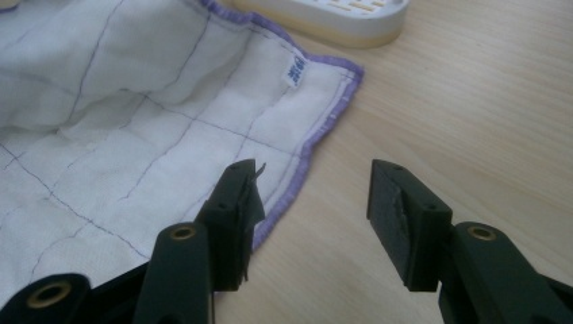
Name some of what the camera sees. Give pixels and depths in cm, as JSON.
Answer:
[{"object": "cloth", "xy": [135, 100], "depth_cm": 22.1}, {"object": "small blue label", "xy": [295, 70], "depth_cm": 21.5}, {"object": "rack", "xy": [350, 18], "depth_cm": 21.1}]

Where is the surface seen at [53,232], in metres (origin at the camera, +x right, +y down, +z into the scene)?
(-0.136, 0.041, 0.170)

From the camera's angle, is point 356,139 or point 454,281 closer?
point 454,281

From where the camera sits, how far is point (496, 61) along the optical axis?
20.5 cm

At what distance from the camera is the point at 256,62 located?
0.23m

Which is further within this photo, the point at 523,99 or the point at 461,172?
the point at 523,99

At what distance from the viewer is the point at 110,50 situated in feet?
0.61

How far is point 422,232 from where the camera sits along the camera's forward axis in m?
0.07

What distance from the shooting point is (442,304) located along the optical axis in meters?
0.07

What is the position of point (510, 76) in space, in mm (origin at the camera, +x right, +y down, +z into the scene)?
(152, -58, 197)

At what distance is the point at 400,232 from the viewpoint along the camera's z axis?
0.08 m

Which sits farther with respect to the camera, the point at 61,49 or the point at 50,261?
the point at 61,49

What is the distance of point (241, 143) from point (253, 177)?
0.10 meters

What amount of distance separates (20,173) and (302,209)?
19.1 centimetres

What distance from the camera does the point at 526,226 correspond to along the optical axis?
14.4 cm

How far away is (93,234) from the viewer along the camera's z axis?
0.17 metres

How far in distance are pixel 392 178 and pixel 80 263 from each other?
0.543 ft
